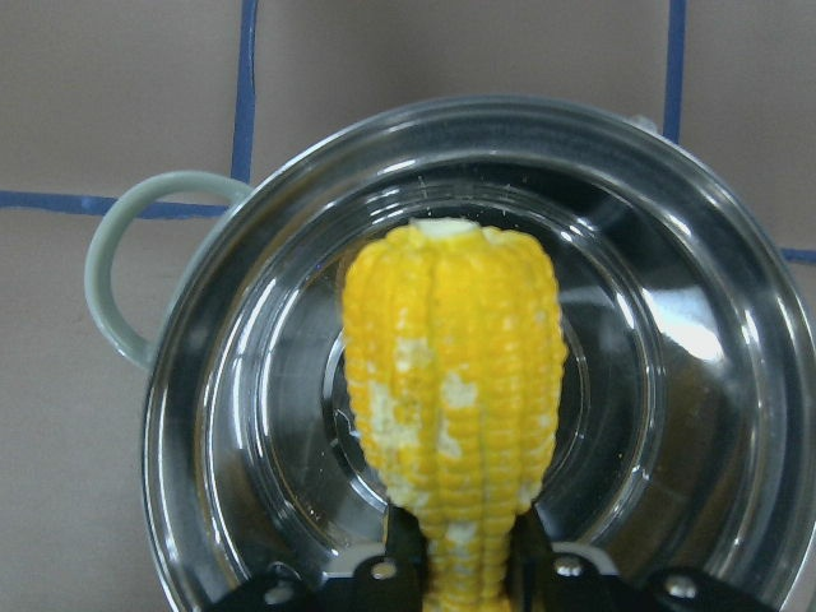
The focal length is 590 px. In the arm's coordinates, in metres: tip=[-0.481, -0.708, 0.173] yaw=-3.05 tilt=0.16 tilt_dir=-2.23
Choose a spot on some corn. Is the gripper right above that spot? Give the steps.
Corn: pixel (457, 351)
Spot straight below the gripper: (457, 520)
Gap right in the image ≈ -0.007 m
Gap up in the image ≈ 0.049 m
Image right, in the arm's axes = (cos(yaw), sin(yaw)) = (cos(-3.05), sin(-3.05)) = (-0.996, -0.091)
Image up, in the arm's axes = (-sin(yaw), cos(yaw)) = (0.091, -0.996)
Move = gap right × image right + gap up × image up = -0.007 × (-0.996, -0.091) + 0.049 × (0.091, -0.996) = (0.011, -0.048) m
Target = tip + move = (-0.481, -0.708) + (0.011, -0.048) = (-0.470, -0.756) m
Distance to move = √(0.011² + (-0.048)²) = 0.049 m
Lined up (within 0.02 m)? 0.049 ≥ 0.02, so no
